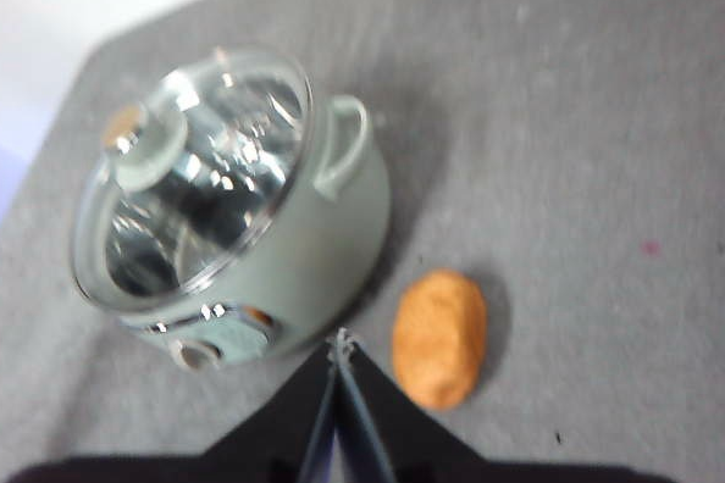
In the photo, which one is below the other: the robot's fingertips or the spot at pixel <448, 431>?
the spot at pixel <448, 431>
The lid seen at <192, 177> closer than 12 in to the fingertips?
no
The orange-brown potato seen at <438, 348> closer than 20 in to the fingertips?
yes
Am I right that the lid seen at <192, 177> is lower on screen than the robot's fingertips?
no
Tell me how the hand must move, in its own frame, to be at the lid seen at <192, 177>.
5.5 in to the left, then 2.1 in down, then 15.0 in forward
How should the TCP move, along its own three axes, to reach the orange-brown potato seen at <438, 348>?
2.4 in to the right, then 4.5 in down, then 7.3 in forward
